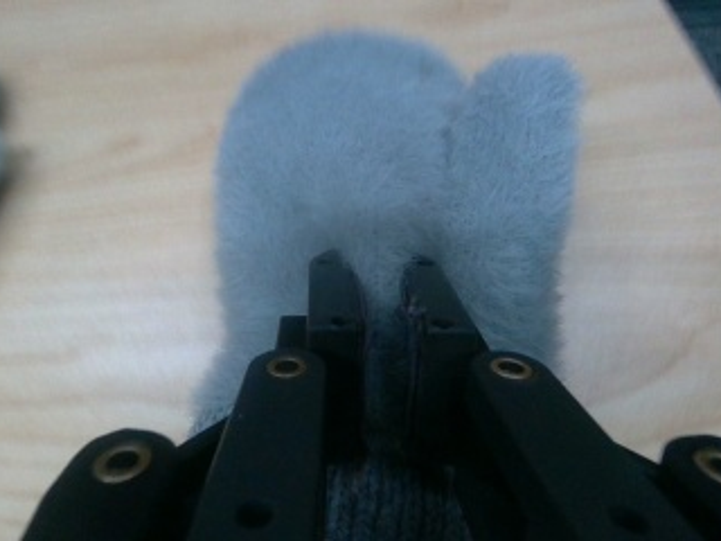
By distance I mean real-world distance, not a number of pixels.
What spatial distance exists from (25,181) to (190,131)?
7.3cm

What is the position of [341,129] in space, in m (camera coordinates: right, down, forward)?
(-0.005, -0.037, 0.127)

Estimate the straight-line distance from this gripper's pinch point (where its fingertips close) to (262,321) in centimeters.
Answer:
2.5

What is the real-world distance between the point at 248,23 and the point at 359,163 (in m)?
0.17

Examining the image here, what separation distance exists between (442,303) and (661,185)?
0.424 feet

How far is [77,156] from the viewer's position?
202mm

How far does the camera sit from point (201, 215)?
0.18 meters

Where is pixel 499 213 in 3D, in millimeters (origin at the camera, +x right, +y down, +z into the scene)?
(30, -13, 111)

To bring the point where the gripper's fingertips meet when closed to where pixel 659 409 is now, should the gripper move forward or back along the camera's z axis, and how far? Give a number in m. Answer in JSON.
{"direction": "forward", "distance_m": 0.024}

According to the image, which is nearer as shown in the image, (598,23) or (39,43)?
(598,23)

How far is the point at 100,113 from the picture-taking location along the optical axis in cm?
21.5

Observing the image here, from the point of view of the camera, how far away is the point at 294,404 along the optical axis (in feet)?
0.20

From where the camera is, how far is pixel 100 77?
0.23 m

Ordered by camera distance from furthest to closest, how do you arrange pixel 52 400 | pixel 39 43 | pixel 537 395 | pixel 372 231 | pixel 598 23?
pixel 39 43 → pixel 598 23 → pixel 52 400 → pixel 372 231 → pixel 537 395

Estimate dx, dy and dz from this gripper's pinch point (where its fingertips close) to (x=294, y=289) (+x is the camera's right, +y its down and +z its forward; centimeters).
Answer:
(-1.5, -0.2, 0.2)

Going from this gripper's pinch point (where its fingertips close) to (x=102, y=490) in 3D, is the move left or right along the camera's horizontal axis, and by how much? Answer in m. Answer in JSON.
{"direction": "left", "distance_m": 0.027}

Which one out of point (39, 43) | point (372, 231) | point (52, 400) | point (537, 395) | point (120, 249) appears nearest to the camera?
point (537, 395)

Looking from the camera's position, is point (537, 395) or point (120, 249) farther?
point (120, 249)

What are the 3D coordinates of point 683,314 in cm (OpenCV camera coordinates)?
(9.4, 1.3, 14.9)

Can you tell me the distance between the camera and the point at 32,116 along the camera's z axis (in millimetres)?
219

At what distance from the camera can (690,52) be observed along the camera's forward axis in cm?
20.4

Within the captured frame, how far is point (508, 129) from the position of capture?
0.393 feet

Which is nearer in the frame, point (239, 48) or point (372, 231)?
point (372, 231)

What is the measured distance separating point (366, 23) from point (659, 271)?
0.541ft

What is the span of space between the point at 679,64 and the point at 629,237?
0.291 feet

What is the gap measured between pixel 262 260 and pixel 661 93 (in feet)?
0.56

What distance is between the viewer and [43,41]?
249mm
